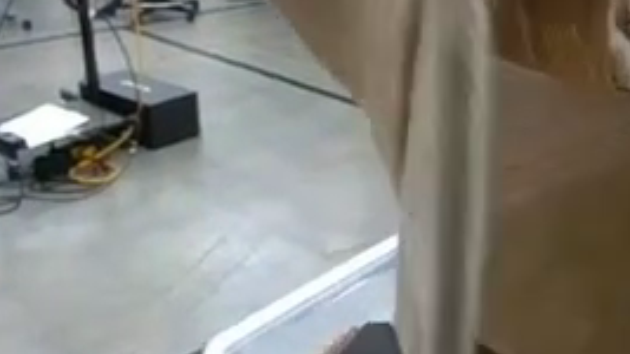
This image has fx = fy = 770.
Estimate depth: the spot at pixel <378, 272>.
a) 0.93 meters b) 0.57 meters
b
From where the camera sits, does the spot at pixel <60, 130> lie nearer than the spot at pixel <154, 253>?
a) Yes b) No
b
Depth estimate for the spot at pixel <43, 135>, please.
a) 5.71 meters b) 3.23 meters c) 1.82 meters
b
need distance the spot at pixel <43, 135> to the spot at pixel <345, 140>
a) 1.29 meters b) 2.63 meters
a
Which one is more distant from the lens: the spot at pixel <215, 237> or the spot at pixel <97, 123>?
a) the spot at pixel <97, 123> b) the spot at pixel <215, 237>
a
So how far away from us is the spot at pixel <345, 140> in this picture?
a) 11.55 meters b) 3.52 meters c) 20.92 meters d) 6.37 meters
b
